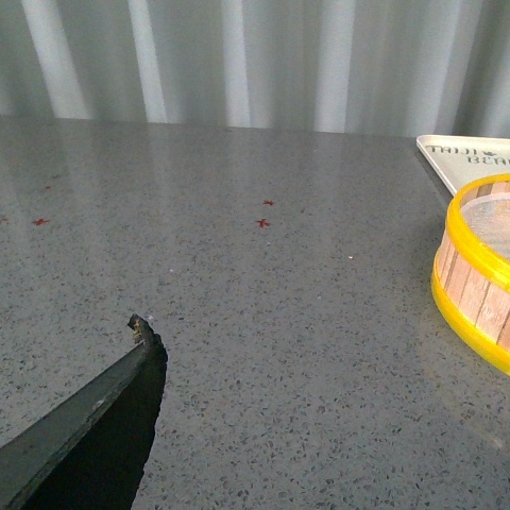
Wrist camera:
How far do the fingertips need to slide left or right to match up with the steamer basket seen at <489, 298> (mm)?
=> Right 103 mm.
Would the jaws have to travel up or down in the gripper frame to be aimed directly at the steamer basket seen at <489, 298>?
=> Down.
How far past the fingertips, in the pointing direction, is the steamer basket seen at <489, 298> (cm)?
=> 12.9 cm.
